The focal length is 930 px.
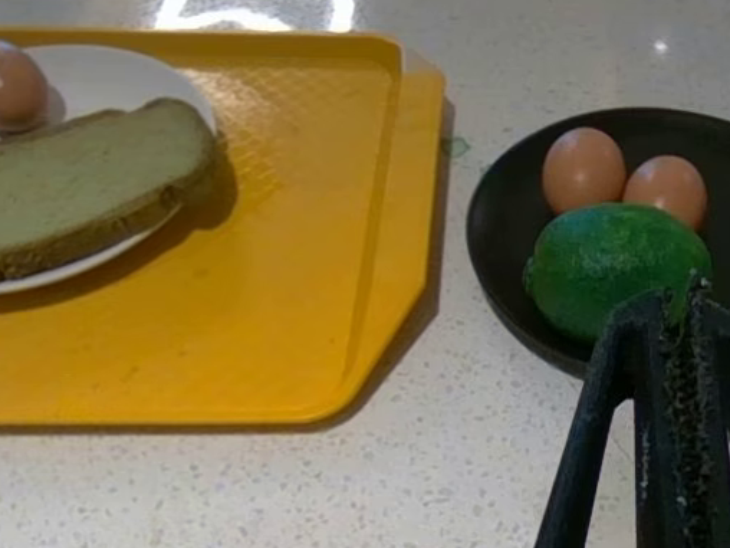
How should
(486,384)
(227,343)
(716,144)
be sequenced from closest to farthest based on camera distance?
(486,384) → (227,343) → (716,144)

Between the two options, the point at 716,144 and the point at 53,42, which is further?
the point at 53,42

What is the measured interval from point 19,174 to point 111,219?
0.250ft

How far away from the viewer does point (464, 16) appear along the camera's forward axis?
646 mm

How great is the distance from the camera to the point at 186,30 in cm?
63.5

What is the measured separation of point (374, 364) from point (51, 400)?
0.149 meters

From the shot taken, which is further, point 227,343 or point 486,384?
point 227,343

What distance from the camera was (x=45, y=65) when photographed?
615 mm

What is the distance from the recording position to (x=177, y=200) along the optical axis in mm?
504

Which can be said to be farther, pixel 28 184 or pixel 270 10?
pixel 270 10

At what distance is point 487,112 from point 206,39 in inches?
7.34

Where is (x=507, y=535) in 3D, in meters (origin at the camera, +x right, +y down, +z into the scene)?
(0.060, 0.110, 0.377)

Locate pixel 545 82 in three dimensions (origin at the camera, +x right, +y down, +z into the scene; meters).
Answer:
(0.115, -0.121, 0.587)

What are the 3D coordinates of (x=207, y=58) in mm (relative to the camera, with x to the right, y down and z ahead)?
(-93, -134, 634)

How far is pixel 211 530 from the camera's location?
400mm

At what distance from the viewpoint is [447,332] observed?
0.456 metres

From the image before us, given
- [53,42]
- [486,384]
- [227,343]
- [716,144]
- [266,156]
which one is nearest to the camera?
[486,384]

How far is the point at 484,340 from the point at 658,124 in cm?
18.2

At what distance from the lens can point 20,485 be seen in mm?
430

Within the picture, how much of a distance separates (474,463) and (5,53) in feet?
1.155

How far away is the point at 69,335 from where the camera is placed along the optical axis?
48.6 cm

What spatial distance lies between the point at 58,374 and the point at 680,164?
31.6 centimetres

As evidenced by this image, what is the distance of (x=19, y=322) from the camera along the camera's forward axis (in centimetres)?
49.6
